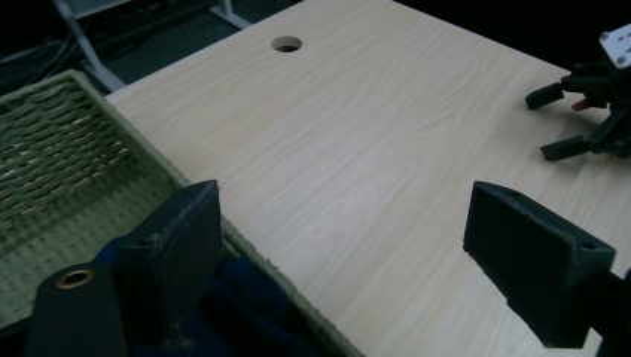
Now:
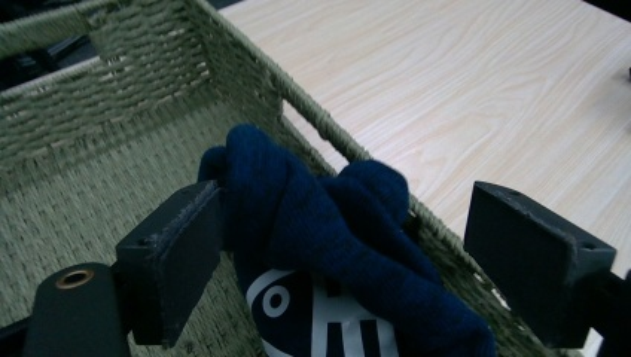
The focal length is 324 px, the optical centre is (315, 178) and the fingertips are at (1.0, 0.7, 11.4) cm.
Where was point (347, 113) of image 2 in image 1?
[270, 173]
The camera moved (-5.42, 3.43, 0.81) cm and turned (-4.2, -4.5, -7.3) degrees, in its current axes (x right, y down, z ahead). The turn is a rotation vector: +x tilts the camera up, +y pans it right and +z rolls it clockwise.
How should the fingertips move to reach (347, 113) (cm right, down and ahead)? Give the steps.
Match in image 1: (270, 173)
Lens distortion: small
Corrected for the turn = (270, 173) rotated by (4.2, 4.5, 7.3) degrees = (298, 145)
Shift in x = 298 - 347 = -49 px
Pixels from centre = 298 - 315 = -17 px
Depth = (focal length * move right - pixels from centre * move ahead) / shift = (324 * (-5.42) - (-17) * 0.81) / (-49) = (-1756.08 - (-13.77)) / (-49) = -1742.31 / (-49) = 35.6 cm
Right of the camera = (x - centre x) * depth / focal length = (347 - 315) * 35.6 / 324 = 3.5 cm
Down from the camera = (y - centre y) * depth / focal length = (113 - 178) * 35.6 / 324 = -7.1 cm
Offset = (right, down, depth) - fingertips = (3.5, -7.1, 35.6) - (1.0, 0.7, 11.4) = (2.5, -7.8, 24.2) cm
Between the fingers? no
